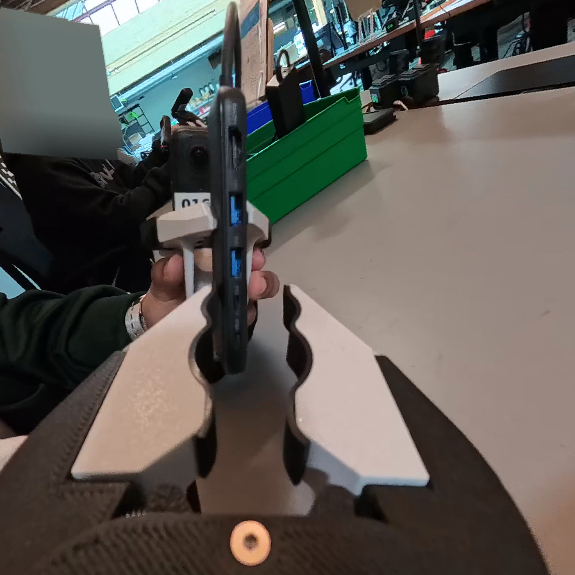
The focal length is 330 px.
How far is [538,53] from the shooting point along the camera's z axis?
64.0 centimetres

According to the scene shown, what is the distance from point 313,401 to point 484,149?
0.46 m

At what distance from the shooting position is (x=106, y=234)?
38.80 inches

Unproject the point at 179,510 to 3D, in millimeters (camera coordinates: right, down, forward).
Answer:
(-19, 39, 52)

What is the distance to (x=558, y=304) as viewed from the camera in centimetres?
21.9

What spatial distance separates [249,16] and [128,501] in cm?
151.7

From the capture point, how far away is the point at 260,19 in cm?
115.1

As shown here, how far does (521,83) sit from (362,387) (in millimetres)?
653

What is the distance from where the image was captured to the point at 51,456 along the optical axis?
2.29 inches

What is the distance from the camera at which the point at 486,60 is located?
7.496ft

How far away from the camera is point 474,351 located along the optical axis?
0.21 meters

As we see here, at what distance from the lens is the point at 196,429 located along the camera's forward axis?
67 mm

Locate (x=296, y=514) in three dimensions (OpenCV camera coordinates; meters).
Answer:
(0.004, 0.123, 0.168)

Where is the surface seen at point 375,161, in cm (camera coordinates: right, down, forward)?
(13.2, -19.3, 56.0)

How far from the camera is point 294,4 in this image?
59.46 inches
